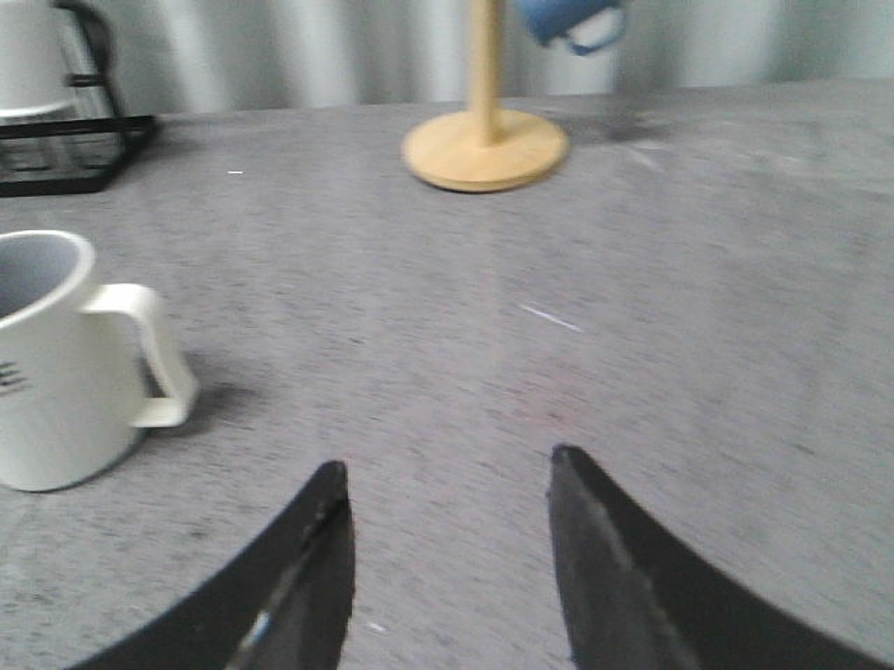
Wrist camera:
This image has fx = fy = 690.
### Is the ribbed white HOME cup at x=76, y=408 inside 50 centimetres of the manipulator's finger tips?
Yes

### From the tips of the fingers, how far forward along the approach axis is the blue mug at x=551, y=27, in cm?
38.6

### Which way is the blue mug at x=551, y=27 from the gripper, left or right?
right

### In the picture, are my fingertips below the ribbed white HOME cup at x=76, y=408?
Yes

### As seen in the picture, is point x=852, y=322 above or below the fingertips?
Above

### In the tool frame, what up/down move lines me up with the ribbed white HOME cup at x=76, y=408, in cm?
down by 7.0

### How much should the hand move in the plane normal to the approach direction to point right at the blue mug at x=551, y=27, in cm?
right by 6.4, up by 9.1

